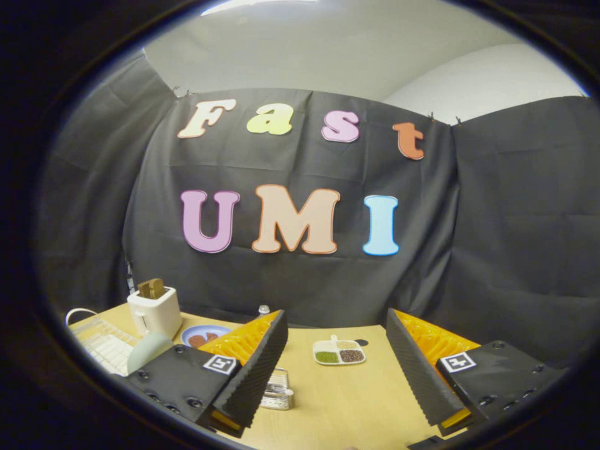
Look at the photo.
(1) checking depth order, point (237, 232) or point (359, 357) nearer the camera? Format: JSON
Solution: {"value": "point (359, 357)"}
(2) Camera-to-point (209, 277) range? Give it in cm. Round it. Format: JSON
Solution: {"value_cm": 82}
(3) Now find how far point (480, 352) is from point (209, 277). Give it in cm. Round it. Format: JSON
Solution: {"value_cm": 93}
(4) Which is nearer to us in this shot, point (480, 352) or point (249, 204)? Format: JSON
Solution: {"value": "point (480, 352)"}
(5) What is the depth value of point (257, 276)? Give it in cm. Round it. Format: JSON
Solution: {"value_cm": 82}
(6) Point (201, 319) — depth? Give it in cm. Round it. Format: JSON
Solution: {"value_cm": 68}
(7) I need the actual distance from point (257, 276) to point (249, 204), not the on-screen one. Give it in cm. Round it. Format: JSON
Solution: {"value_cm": 35}
